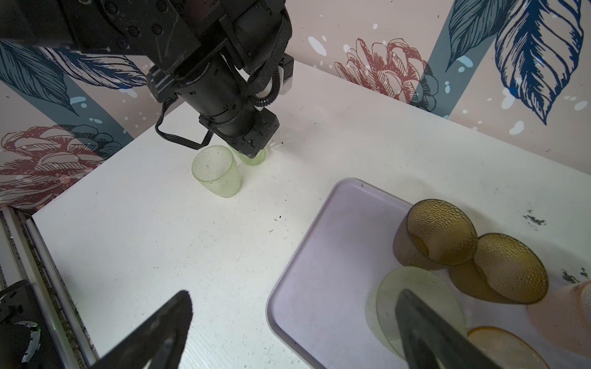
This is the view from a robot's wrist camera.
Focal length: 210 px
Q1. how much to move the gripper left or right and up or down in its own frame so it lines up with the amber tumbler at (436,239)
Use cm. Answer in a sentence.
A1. The sideways and vertical offset from the gripper's axis to the amber tumbler at (436,239) is 21.0 centimetres right and 12.1 centimetres down.

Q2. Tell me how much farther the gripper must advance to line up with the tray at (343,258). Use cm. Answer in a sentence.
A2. Only counting the approach direction, the tray at (343,258) is forward of the fingertip plane by 18.4 centimetres.

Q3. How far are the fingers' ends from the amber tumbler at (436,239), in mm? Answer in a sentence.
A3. The straight-line distance between the gripper tips and the amber tumbler at (436,239) is 297 millimetres.

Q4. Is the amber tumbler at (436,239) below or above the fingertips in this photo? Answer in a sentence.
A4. The amber tumbler at (436,239) appears above the fingertips in the photo.

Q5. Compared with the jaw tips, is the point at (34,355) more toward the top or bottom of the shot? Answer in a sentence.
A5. The point at (34,355) is closer to the bottom edge than the jaw tips.

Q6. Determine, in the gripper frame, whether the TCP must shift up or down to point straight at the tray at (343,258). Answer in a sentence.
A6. In the gripper's frame, pointing straight at the tray at (343,258) requires the gripper to move down.

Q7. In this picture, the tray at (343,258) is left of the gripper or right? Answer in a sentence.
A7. To center on the tray at (343,258), the arm must translate right.

